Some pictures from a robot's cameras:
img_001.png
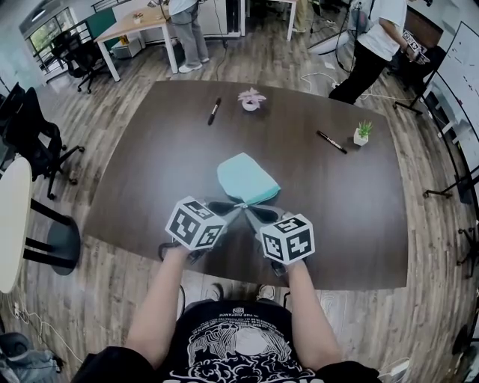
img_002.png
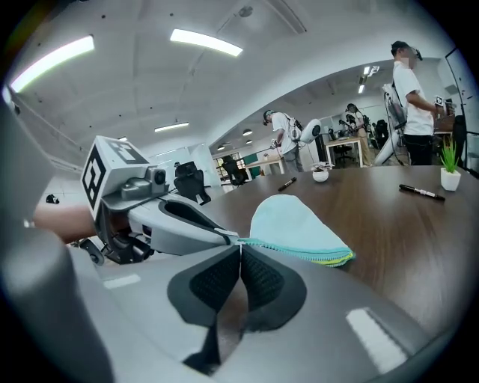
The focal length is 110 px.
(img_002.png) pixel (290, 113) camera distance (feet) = 12.8
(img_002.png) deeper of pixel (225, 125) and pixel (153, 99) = pixel (225, 125)
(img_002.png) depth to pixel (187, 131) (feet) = 14.7
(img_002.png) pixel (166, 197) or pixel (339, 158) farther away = pixel (339, 158)
